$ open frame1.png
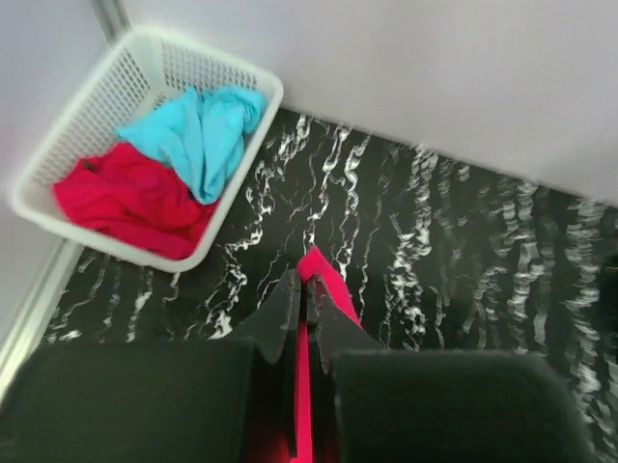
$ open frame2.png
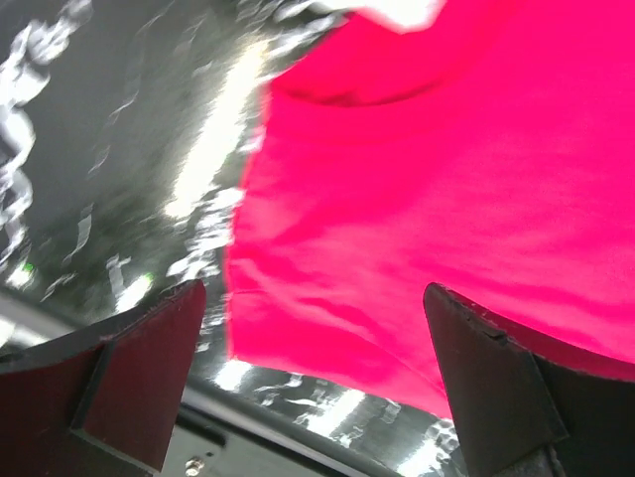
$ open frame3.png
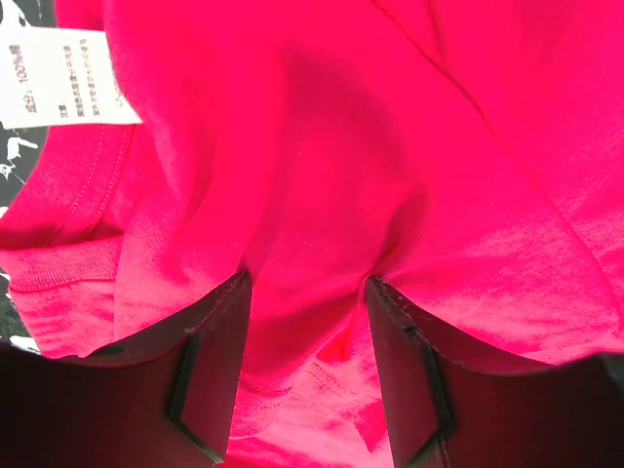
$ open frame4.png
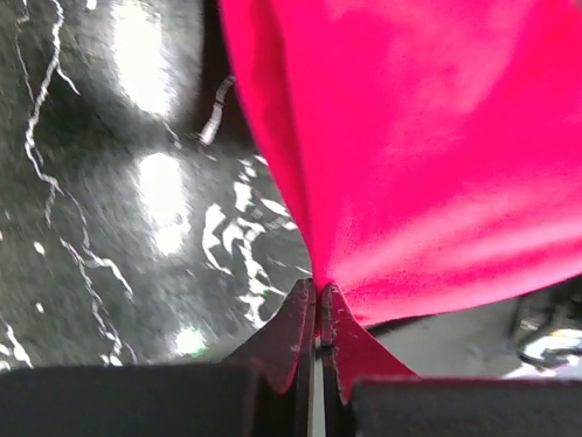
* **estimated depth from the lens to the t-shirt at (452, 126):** 22 cm
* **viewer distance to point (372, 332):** 10 cm
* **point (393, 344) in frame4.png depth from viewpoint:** 9 cm
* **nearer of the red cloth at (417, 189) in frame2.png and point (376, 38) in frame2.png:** point (376, 38) in frame2.png
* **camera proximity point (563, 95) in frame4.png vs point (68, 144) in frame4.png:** point (68, 144) in frame4.png
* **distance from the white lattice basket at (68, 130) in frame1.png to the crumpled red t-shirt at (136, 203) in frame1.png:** 14 cm
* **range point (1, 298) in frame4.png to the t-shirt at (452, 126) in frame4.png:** 22 cm
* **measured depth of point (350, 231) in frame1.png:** 64 cm
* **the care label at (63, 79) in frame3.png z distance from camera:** 12 cm
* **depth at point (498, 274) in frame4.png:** 20 cm
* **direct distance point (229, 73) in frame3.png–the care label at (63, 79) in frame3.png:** 6 cm
